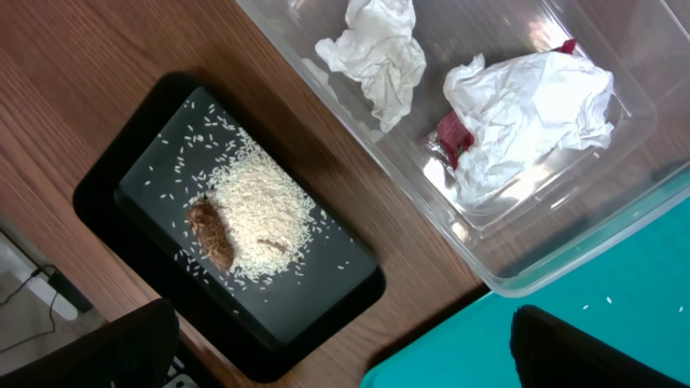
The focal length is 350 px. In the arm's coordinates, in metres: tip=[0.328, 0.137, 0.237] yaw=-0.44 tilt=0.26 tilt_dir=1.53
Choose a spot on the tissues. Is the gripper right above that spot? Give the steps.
Tissues: at (372, 53)
Going straight down, the gripper lands at: (372, 176)
Gap right in the image ≈ -0.002 m
Gap up in the image ≈ 0.105 m
Image right, in the arm's axes = (cos(yaw), sin(yaw)) = (cos(-0.44), sin(-0.44)) = (0.905, -0.426)
Image up, in the arm's axes = (-sin(yaw), cos(yaw)) = (0.426, 0.905)
Move = gap right * image right + gap up * image up = -0.002 * (0.905, -0.426) + 0.105 * (0.426, 0.905) = (0.043, 0.096) m
Target = tip + move = (0.328, 0.137) + (0.043, 0.096) = (0.371, 0.233) m
Length of the move = sqrt(0.043^2 + 0.096^2) = 0.105 m
Lined up (within 0.02 m)? 0.105 >= 0.02, so no
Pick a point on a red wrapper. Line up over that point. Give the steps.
Red wrapper: at (453, 135)
Going straight down, the gripper lands at: (372, 176)
Gap right in the image ≈ 0.064 m
Gap up in the image ≈ 0.041 m
Image right, in the arm's axes = (cos(yaw), sin(yaw)) = (cos(-0.44), sin(-0.44)) = (0.905, -0.426)
Image up, in the arm's axes = (-sin(yaw), cos(yaw)) = (0.426, 0.905)
Move = gap right * image right + gap up * image up = 0.064 * (0.905, -0.426) + 0.041 * (0.426, 0.905) = (0.075, 0.010) m
Target = tip + move = (0.328, 0.137) + (0.075, 0.010) = (0.403, 0.147) m
Length of the move = sqrt(0.075^2 + 0.010^2) = 0.076 m
Lined up already (within 0.02 m)? 0.076 >= 0.02, so no
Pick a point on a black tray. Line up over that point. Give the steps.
Black tray: at (108, 190)
Going straight down, the gripper lands at: (372, 176)
Gap right in the image ≈ -0.272 m
Gap up in the image ≈ -0.020 m
Image right, in the arm's axes = (cos(yaw), sin(yaw)) = (cos(-0.44), sin(-0.44)) = (0.905, -0.426)
Image up, in the arm's axes = (-sin(yaw), cos(yaw)) = (0.426, 0.905)
Move = gap right * image right + gap up * image up = -0.272 * (0.905, -0.426) + (-0.020) * (0.426, 0.905) = (-0.255, 0.098) m
Target = tip + move = (0.328, 0.137) + (-0.255, 0.098) = (0.073, 0.235) m
Length of the move = sqrt((-0.255)^2 + 0.098^2) = 0.273 m
Lined up already (within 0.02 m)? 0.273 >= 0.02, so no
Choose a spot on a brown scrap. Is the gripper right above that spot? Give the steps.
Brown scrap: at (212, 237)
Going straight down, the gripper lands at: (372, 176)
Gap right in the image ≈ -0.155 m
Gap up in the image ≈ -0.062 m
Image right, in the arm's axes = (cos(yaw), sin(yaw)) = (cos(-0.44), sin(-0.44)) = (0.905, -0.426)
Image up, in the arm's axes = (-sin(yaw), cos(yaw)) = (0.426, 0.905)
Move = gap right * image right + gap up * image up = -0.155 * (0.905, -0.426) + (-0.062) * (0.426, 0.905) = (-0.167, 0.010) m
Target = tip + move = (0.328, 0.137) + (-0.167, 0.010) = (0.161, 0.147) m
Length of the move = sqrt((-0.167)^2 + 0.010^2) = 0.167 m
Lined up (within 0.02 m)? 0.167 >= 0.02, so no
